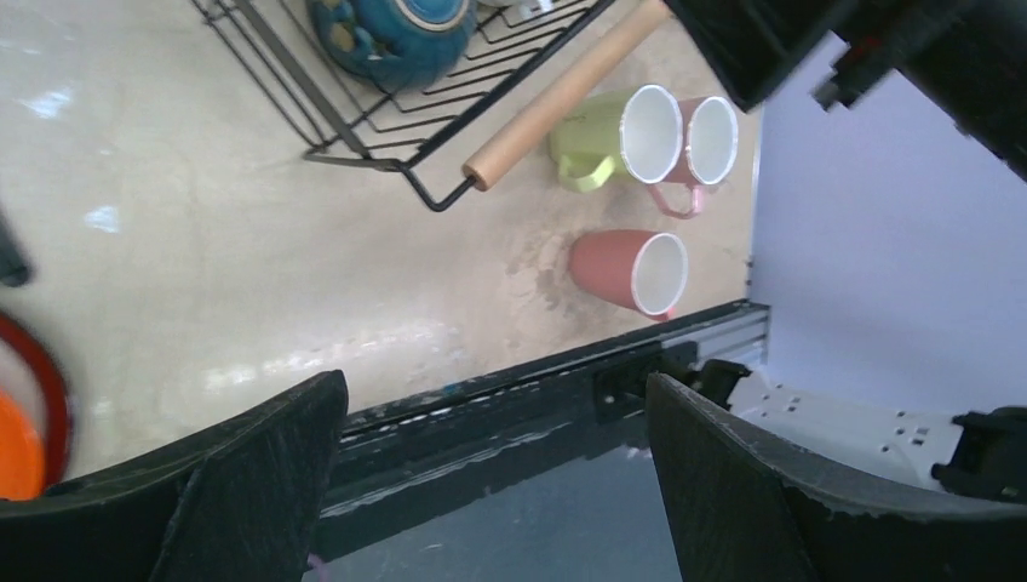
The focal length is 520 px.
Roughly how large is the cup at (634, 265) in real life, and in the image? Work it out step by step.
Physical span ≈ 12.2 cm
Opposite edges: (576, 242), (684, 285)
Apparent span = √((684 - 576)² + (285 - 242)²) = 116 px
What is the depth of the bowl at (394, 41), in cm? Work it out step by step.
Physical span ≈ 9.7 cm
Opposite edges: (323, 46), (466, 46)
Apparent span = 466 - 323 = 143 px
Distance = focal length × physical span / apparent span = 520 × 9.7 / 143 = 35.3 cm
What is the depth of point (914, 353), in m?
0.692
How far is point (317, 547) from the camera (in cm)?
44.9
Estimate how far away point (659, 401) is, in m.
0.130
